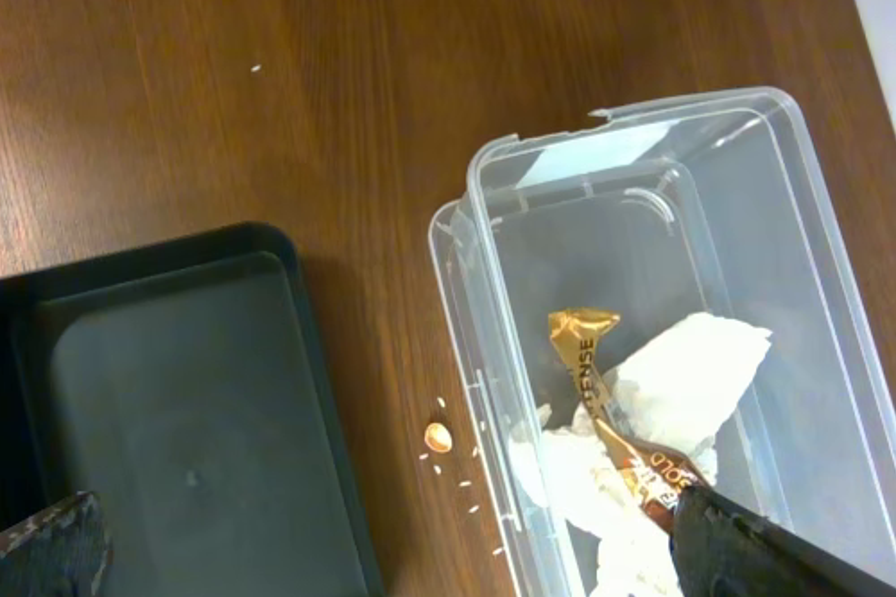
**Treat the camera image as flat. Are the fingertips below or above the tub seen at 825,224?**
below

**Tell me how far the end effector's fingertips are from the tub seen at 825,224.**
32 cm

